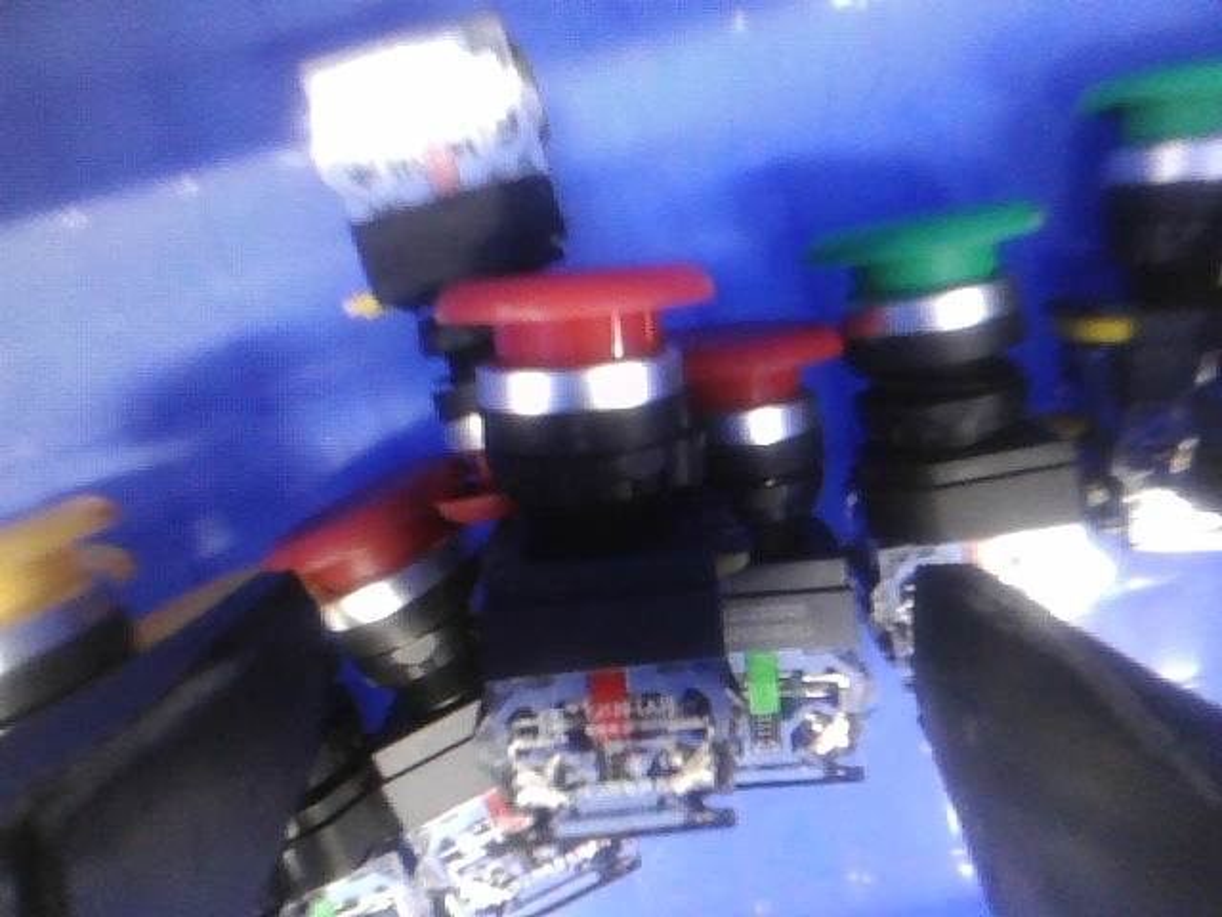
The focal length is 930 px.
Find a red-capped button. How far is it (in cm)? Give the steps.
Location: (592, 316)
Edges: (572, 274), (579, 366)
Apparent span = √((579 − 572)² + (366 − 274)²) = 92 px
Physical span ≈ 1.2 cm
Depth = focal length × physical span ÷ apparent span = 930 × 1.2 ÷ 92 = 12.1 cm
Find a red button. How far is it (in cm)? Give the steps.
Location: (379, 530)
Edges: (353, 493), (394, 571)
Apparent span = √((394 − 353)² + (571 − 493)²) = 88 px
Physical span ≈ 1.5 cm
Depth = focal length × physical span ÷ apparent span = 930 × 1.5 ÷ 88 = 15.9 cm
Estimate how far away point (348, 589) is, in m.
0.153
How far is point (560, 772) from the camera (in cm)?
12.8
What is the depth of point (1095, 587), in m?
0.153
